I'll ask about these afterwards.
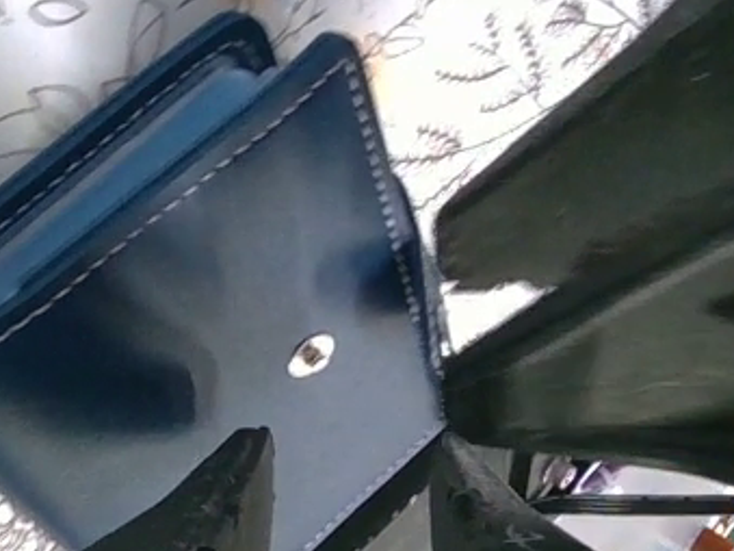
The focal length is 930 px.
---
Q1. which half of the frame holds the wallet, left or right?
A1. Left.

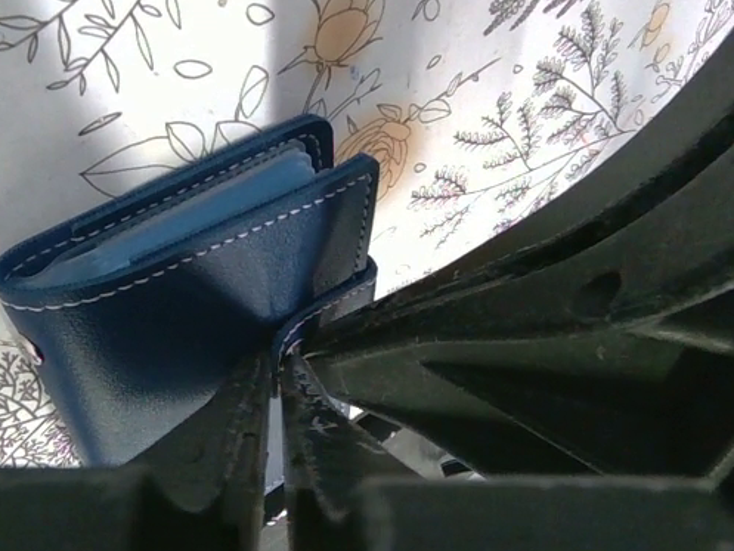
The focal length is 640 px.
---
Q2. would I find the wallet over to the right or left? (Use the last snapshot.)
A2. Left.

